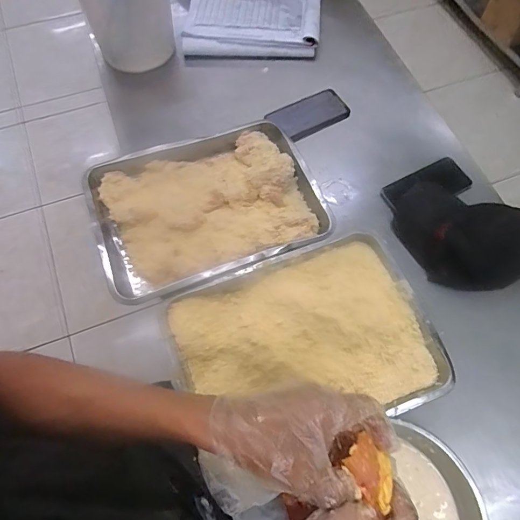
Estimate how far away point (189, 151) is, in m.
0.676
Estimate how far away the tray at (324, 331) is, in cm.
60.5
